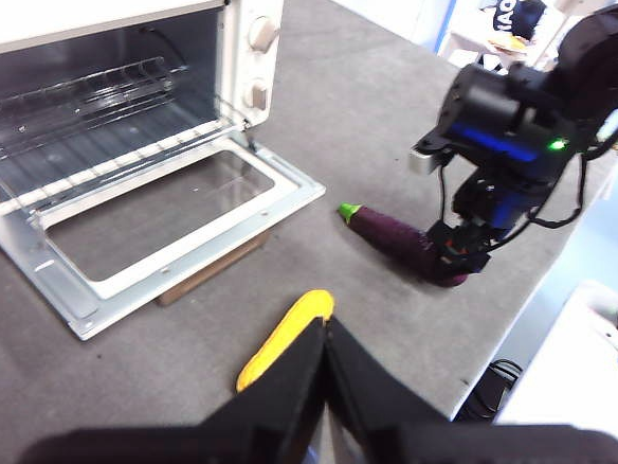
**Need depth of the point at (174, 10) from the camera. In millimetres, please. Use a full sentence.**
The distance from the camera to the point at (174, 10) comes out to 448mm.

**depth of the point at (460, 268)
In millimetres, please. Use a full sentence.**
The photo places the point at (460, 268) at a depth of 495mm.

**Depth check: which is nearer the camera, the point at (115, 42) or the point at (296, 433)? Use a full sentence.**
Of the point at (296, 433) and the point at (115, 42), the one nearer the lens is the point at (296, 433).

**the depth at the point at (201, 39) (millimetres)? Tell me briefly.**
The point at (201, 39) sits 560mm from the camera.

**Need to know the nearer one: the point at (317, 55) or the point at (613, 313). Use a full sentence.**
In the comparison between the point at (317, 55) and the point at (613, 313), the closer to the camera is the point at (613, 313).

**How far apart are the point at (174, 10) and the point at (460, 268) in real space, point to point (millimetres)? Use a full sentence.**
The straight-line distance between the point at (174, 10) and the point at (460, 268) is 373mm.

